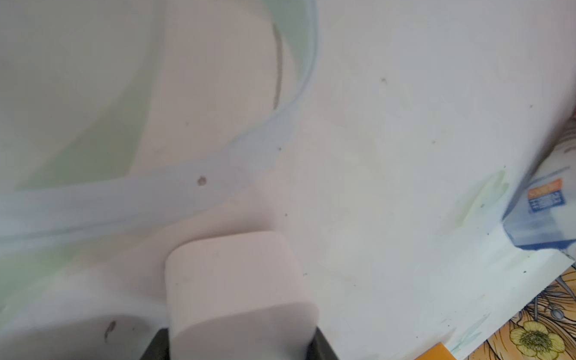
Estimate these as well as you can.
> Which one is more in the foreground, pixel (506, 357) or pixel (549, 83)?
pixel (549, 83)
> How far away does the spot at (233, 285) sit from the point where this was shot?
72 mm
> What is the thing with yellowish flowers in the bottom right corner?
A flower-patterned surface, possibly cloth
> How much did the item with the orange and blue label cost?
The photo can't show its price.
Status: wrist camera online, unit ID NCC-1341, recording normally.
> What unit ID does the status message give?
The unit ID given is NCC-1341.
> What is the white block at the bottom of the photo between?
Two dark gripper fingers
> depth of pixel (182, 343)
64 mm
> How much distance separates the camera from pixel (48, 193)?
54 mm
